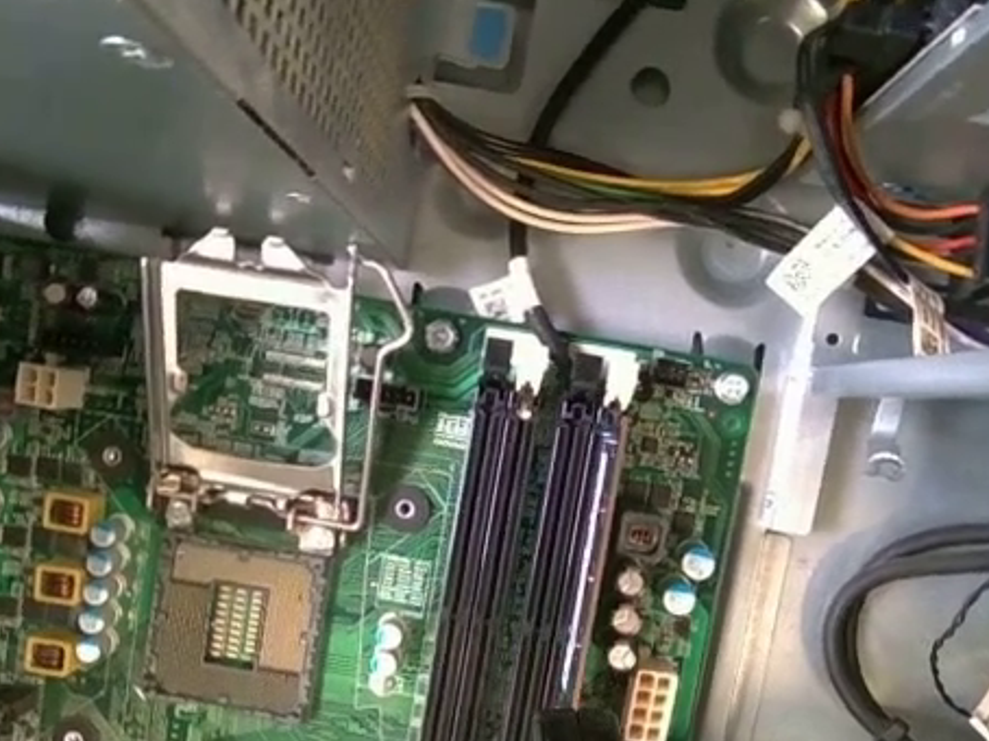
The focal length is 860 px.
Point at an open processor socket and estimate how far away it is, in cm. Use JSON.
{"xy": [236, 626], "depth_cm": 21.8}
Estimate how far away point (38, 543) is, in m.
0.22
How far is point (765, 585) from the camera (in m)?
0.23
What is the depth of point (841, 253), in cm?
18.2
